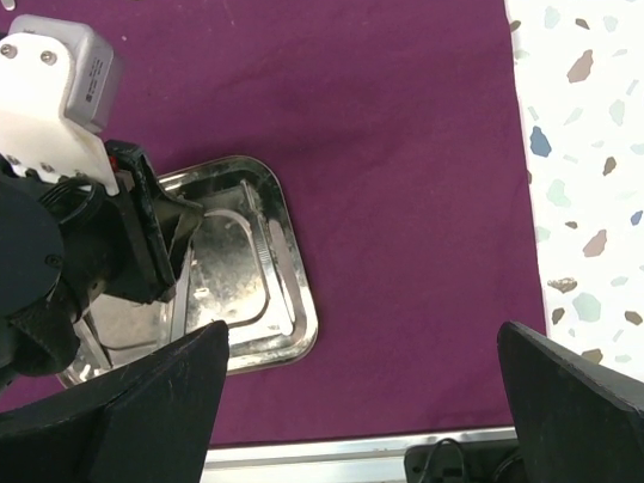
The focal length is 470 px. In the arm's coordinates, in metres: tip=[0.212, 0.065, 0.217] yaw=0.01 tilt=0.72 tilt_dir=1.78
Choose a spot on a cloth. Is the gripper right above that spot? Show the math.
Cloth: pixel (369, 90)
Going straight down, the gripper lands at: (412, 252)
Gap right in the image ≈ -0.032 m
Gap up in the image ≈ 0.114 m
Image right, in the arm's axes = (cos(yaw), sin(yaw)) = (cos(0.01), sin(0.01)) = (1.000, 0.010)
Image up, in the arm's axes = (-sin(yaw), cos(yaw)) = (-0.010, 1.000)
Move = gap right × image right + gap up × image up = -0.032 × (1.000, 0.010) + 0.114 × (-0.010, 1.000) = (-0.033, 0.114) m
Target = tip + move = (0.212, 0.065) + (-0.033, 0.114) = (0.179, 0.179) m
Distance to move = √((-0.033)² + 0.114²) = 0.119 m
Lined up (within 0.02 m)? 0.119 ≥ 0.02, so no
